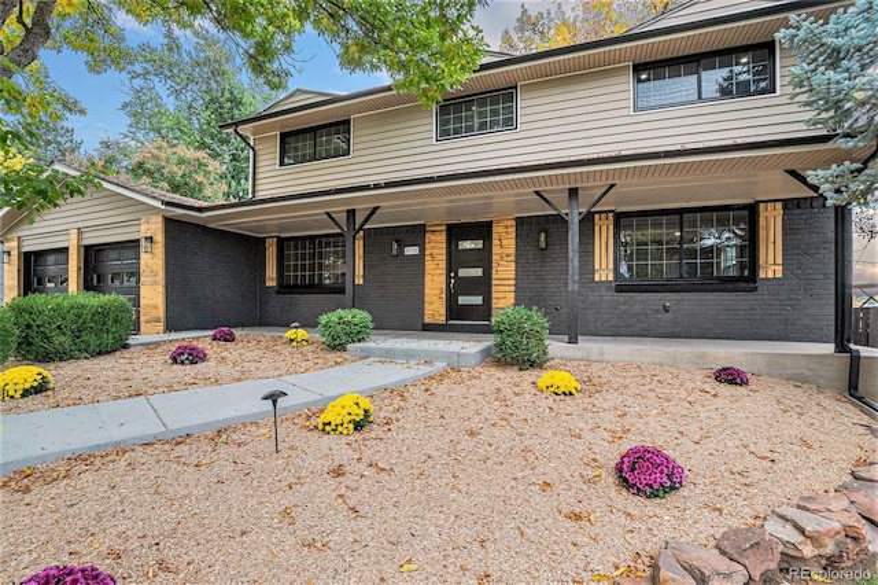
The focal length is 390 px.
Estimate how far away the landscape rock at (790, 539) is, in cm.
211.1
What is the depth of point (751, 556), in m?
1.979
